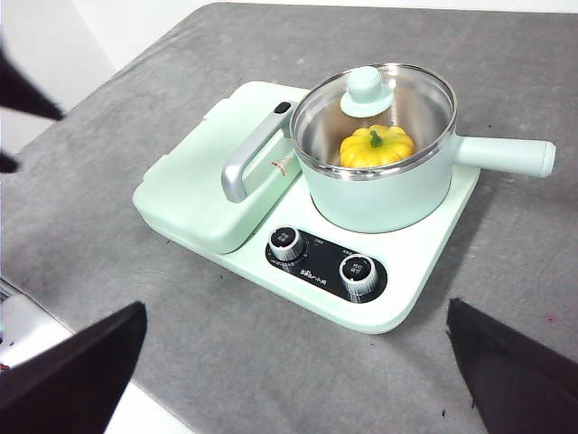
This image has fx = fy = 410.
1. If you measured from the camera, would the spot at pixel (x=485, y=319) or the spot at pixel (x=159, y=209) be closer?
The spot at pixel (x=485, y=319)
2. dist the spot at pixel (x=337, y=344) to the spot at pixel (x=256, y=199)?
0.172 m
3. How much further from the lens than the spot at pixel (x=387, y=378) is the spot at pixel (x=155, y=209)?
0.099 m
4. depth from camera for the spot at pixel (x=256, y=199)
0.442 m
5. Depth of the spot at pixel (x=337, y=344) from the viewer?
0.406 m
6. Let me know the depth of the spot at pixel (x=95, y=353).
0.097 m
